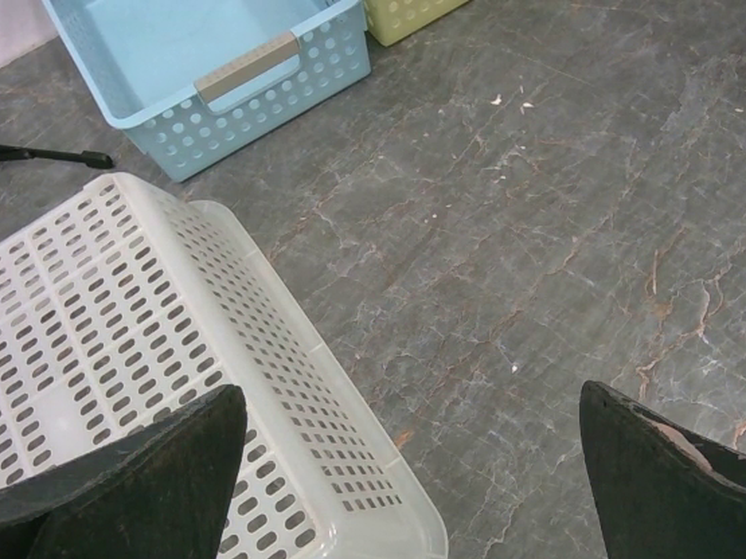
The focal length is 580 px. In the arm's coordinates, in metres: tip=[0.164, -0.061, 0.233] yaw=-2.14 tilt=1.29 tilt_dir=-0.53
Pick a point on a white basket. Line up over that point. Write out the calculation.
White basket: pixel (124, 308)
Where the gripper would land: (472, 499)
Gap right in the picture ≈ -0.180 m
Gap up in the picture ≈ 0.094 m
Picture right, in the arm's axes = (cos(yaw), sin(yaw)) = (cos(-2.14), sin(-2.14)) = (-0.539, -0.842)
Picture up, in the arm's axes = (-sin(yaw), cos(yaw)) = (0.842, -0.539)
Move = gap right × picture right + gap up × picture up = -0.180 × (-0.539, -0.842) + 0.094 × (0.842, -0.539) = (0.176, 0.101) m
New position = tip + move = (0.164, -0.061) + (0.176, 0.101) = (0.340, 0.040) m
Length of the move = √(0.176² + 0.101²) = 0.203 m
Already lined up (within 0.02 m)? 0.203 ≥ 0.02, so no
